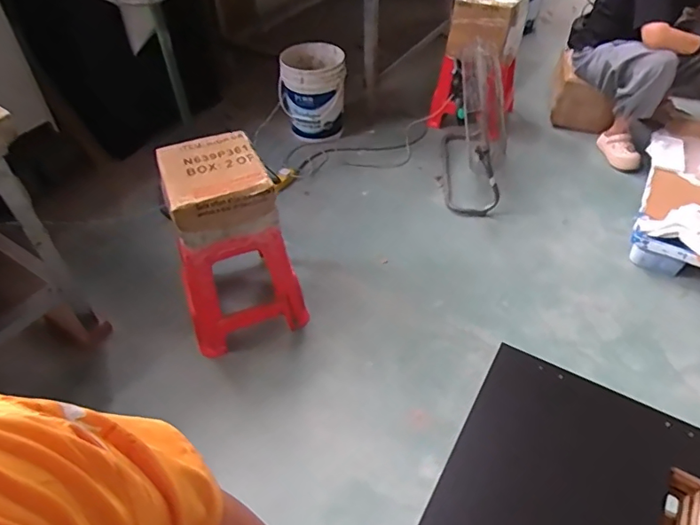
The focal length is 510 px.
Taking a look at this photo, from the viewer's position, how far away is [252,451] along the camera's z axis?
1475 millimetres

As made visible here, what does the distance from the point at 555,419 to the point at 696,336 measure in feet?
4.341

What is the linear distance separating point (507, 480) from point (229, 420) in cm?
99.2

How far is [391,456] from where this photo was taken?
4.730 ft

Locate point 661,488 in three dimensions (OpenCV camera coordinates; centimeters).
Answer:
(43.8, 31.8, 71.4)

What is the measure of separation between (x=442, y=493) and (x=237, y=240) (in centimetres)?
91.2

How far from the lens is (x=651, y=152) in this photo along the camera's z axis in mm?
2209

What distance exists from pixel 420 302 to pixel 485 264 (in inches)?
11.89

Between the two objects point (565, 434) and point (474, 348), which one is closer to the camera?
point (565, 434)

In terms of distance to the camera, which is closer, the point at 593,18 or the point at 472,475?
the point at 472,475

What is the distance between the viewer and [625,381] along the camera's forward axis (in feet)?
5.265

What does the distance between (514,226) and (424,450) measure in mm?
1086

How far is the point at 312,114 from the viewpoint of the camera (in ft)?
7.885

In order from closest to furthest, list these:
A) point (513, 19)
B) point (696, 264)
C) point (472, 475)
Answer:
point (472, 475)
point (696, 264)
point (513, 19)

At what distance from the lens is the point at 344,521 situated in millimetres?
1357

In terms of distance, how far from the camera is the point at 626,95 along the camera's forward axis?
7.335 ft

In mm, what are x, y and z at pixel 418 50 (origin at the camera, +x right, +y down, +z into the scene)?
(352, -1091, 2622)

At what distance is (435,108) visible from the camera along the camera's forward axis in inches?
96.98

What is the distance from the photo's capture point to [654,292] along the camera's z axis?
1.913 m

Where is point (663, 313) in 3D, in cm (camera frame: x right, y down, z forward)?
(113.6, 18.5, 184.3)

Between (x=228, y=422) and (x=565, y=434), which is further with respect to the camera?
(x=228, y=422)

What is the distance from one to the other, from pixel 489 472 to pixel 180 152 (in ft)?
3.741

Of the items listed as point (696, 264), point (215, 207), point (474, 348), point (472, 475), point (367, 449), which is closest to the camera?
point (472, 475)
